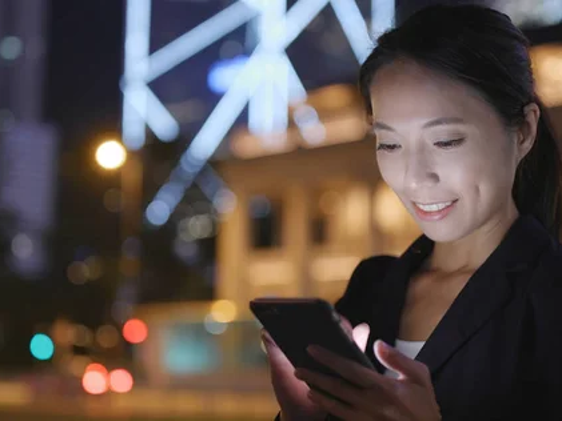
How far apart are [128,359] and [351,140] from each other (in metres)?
18.2

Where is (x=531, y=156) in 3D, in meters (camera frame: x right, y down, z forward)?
(0.62, -0.13, 2.61)

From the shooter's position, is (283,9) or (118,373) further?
(283,9)

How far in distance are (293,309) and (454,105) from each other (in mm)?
636

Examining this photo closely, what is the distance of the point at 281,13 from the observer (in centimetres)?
5325

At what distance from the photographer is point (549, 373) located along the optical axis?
2.08 m

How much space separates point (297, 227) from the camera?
4116 cm

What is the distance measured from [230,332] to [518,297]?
91.7ft

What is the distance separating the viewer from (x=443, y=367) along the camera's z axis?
7.29 ft

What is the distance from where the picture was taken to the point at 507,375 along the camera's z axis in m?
2.16

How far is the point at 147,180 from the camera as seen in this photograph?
184 feet

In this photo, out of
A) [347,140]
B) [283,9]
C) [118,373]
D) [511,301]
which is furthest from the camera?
[283,9]

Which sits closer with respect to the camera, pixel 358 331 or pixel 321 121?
pixel 358 331

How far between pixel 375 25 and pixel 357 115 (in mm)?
36947

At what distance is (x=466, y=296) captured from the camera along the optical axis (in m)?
2.25

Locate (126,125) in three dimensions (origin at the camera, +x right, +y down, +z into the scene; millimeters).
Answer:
(-8486, -4646, 57630)

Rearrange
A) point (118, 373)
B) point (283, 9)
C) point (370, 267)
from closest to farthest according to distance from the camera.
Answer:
1. point (370, 267)
2. point (118, 373)
3. point (283, 9)

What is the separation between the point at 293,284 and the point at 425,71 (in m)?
38.7

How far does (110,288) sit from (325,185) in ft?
45.7

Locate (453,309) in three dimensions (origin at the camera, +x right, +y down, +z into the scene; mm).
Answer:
(368, 213, 2248)

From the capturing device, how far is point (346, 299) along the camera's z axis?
2.73 m

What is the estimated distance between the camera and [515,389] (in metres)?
2.16

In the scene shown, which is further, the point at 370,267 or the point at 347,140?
the point at 347,140
